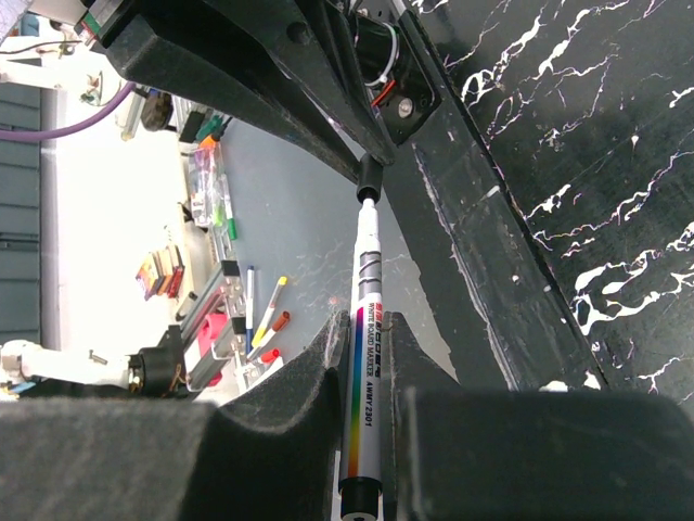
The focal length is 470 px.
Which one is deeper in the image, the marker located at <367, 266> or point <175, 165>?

point <175, 165>

